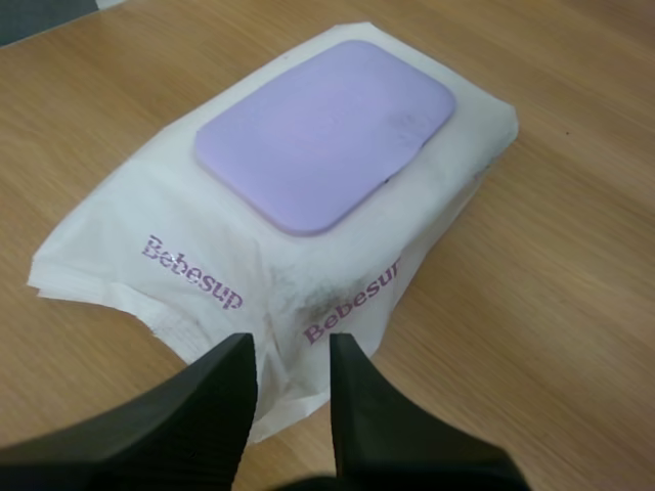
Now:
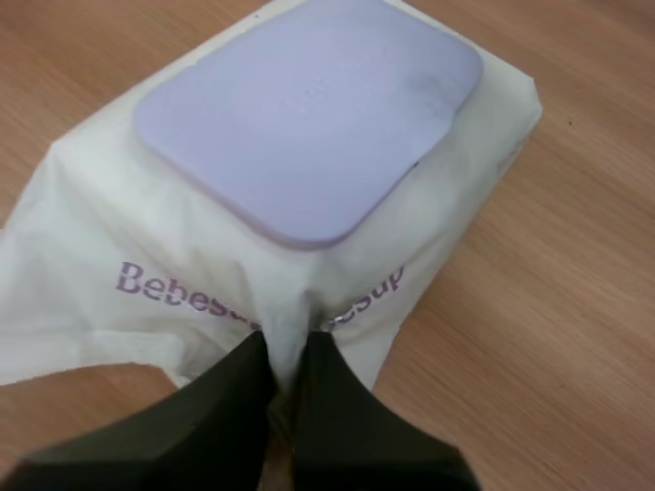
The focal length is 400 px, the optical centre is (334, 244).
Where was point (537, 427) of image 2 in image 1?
[511, 390]
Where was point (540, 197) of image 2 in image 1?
[532, 200]
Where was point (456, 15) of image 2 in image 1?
[466, 38]
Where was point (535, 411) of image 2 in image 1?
[510, 378]
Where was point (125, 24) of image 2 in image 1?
[181, 59]
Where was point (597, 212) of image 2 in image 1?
[585, 213]
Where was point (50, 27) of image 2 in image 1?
[126, 65]
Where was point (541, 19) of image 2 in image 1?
[548, 37]
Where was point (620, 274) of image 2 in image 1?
[602, 268]
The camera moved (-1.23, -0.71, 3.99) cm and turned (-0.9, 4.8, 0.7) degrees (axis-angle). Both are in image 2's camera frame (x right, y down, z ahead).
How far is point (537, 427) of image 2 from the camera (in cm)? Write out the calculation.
Same point in image 1: (511, 390)
Lens distortion: small
With the camera's turn undone = (511, 390) rotated by (0.9, -4.8, -0.7) degrees = (473, 376)
Disparity in x = 473 − 537 = -64 px
Pixels from centre = 473 − 334 = 139 px
Depth = (focal length × move right − pixels from centre × move ahead) ÷ disparity = (400 × (-1.23) − 139 × 3.99) ÷ (-64) = (-492 − 554.61) ÷ (-64) = -1046.61 ÷ (-64) = 16.4 cm
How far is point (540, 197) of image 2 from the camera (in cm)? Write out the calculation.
Same point in image 1: (532, 200)
Lens distortion: small
With the camera's turn undone = (532, 200) rotated by (0.9, -4.8, -0.7) degrees = (492, 193)
Disparity in x = 492 − 540 = -48 px
Pixels from centre = 492 − 334 = 158 px
Depth = (focal length × move right − pixels from centre × move ahead) ÷ disparity = (400 × (-1.23) − 158 × 3.99) ÷ (-48) = (-492 − 630.42) ÷ (-48) = -1122.42 ÷ (-48) = 23.4 cm
